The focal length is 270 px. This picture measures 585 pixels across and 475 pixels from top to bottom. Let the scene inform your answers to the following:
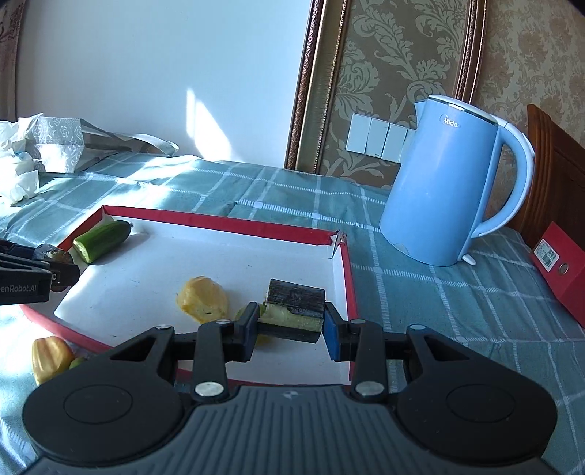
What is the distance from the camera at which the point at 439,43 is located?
1.410 feet

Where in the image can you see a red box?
(559,263)

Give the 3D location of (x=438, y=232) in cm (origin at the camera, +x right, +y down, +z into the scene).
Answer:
(20.8, -1.5, 34.6)

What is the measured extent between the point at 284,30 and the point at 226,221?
0.524 metres

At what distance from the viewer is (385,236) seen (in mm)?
408

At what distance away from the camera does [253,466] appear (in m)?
0.035

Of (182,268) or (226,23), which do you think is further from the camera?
(226,23)

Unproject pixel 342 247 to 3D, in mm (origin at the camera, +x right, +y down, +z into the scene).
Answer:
(58, 4, 302)

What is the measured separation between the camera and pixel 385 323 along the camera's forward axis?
263mm

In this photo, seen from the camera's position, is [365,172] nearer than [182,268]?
No

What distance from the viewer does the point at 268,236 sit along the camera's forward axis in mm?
320

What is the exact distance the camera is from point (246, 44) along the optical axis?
541mm

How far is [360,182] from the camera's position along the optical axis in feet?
2.118

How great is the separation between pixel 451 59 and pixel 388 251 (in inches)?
19.83

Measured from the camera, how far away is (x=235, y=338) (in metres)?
0.093

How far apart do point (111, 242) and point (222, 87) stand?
535 mm

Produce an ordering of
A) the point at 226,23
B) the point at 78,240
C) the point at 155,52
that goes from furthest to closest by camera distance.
the point at 155,52
the point at 226,23
the point at 78,240

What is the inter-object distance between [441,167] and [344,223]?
172mm
